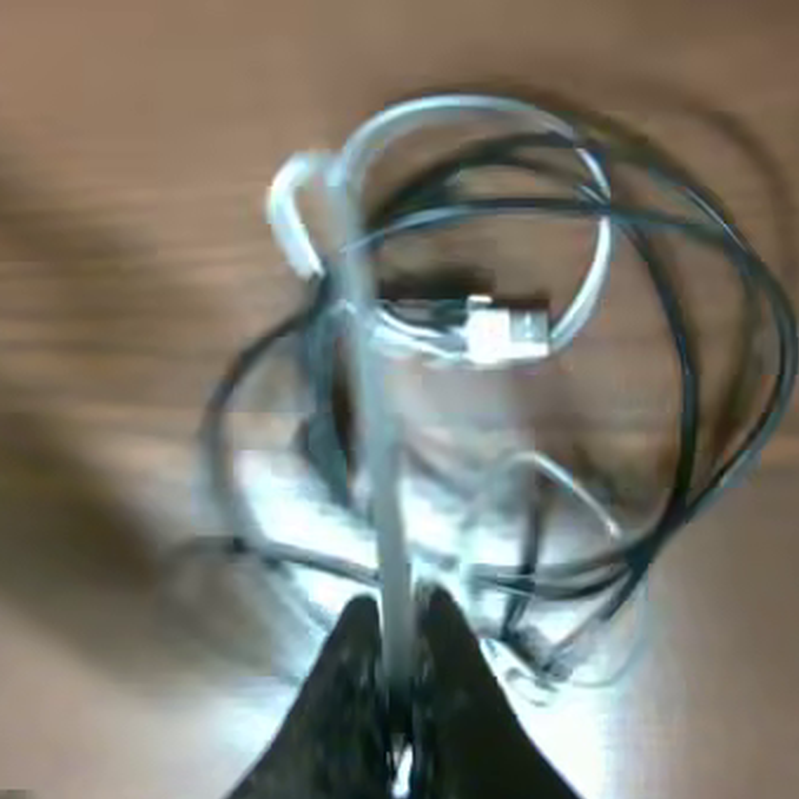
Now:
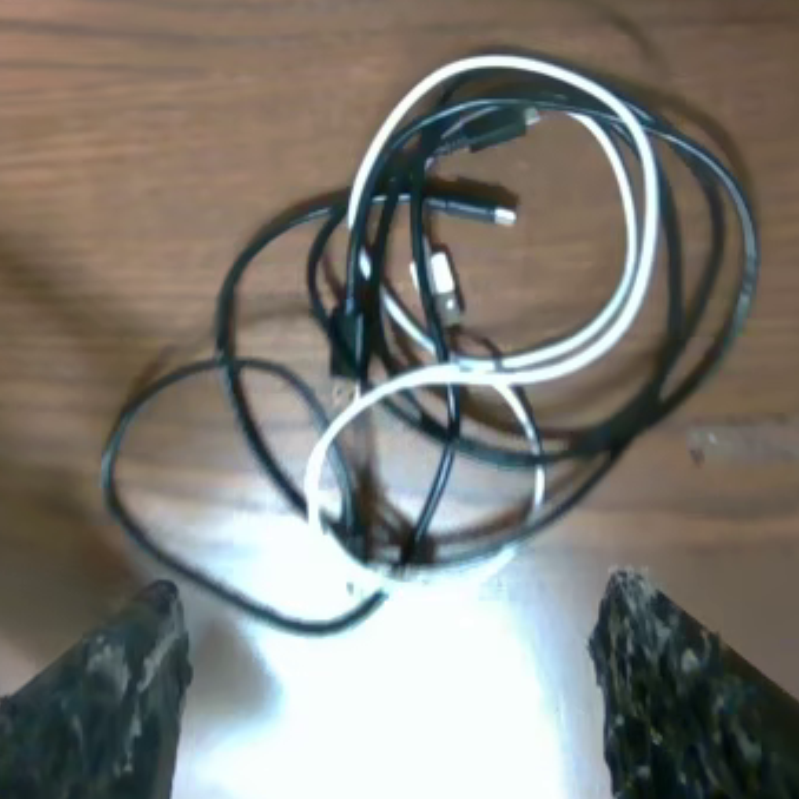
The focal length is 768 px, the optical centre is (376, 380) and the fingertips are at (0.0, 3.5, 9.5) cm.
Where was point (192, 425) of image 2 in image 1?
[177, 357]
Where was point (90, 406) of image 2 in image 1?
[59, 341]
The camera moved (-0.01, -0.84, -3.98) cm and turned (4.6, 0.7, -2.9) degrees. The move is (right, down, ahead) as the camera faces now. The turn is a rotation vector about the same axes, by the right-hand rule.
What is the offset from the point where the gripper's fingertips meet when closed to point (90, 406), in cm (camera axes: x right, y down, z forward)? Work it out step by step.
Same point in image 1: (59, 341)
Lens distortion: small
With the camera's turn undone = (59, 341) rotated by (-4.6, -0.7, 2.9) degrees = (49, 386)
Parallax in x = 49 - 90 = -41 px
Pixels from centre = 49 - 376 = -327 px
Depth = (focal length * move right - pixels from centre * move ahead) / parallax = (768 * (-0.01) - (-327) * (-3.98)) / (-41) = (-7.68 - 1301.46) / (-41) = -1309.14 / (-41) = 31.9 cm
Right of the camera = (x - centre x) * depth / focal length = (90 - 376) * 31.9 / 768 = -11.9 cm
Down from the camera = (y - centre y) * depth / focal length = (406 - 380) * 31.9 / 768 = 1.1 cm
From the fingertips = (right, down, depth) - fingertips = (-11.9, 1.1, 31.9) - (0.0, 3.5, 9.5) = (-11.9, -2.4, 22.4) cm
Would the fingertips close on that exact spot? no
